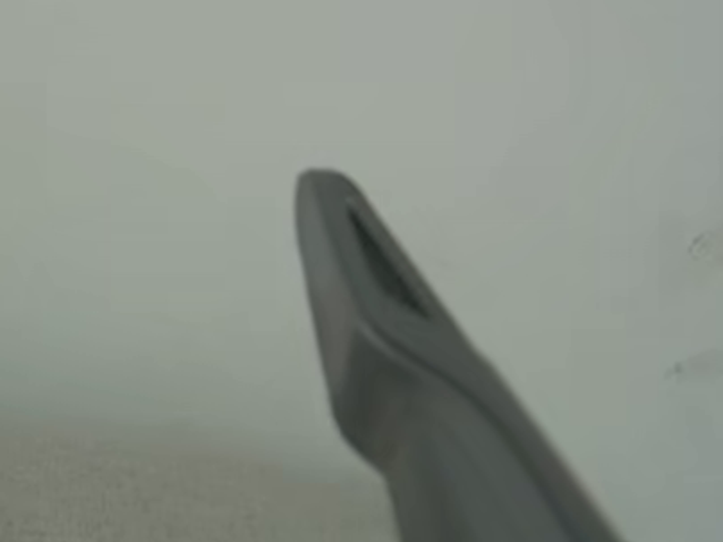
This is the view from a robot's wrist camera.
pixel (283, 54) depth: 544 millimetres
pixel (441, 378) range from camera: 86 millimetres
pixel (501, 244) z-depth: 627 millimetres
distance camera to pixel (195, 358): 613 millimetres
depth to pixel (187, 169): 558 millimetres
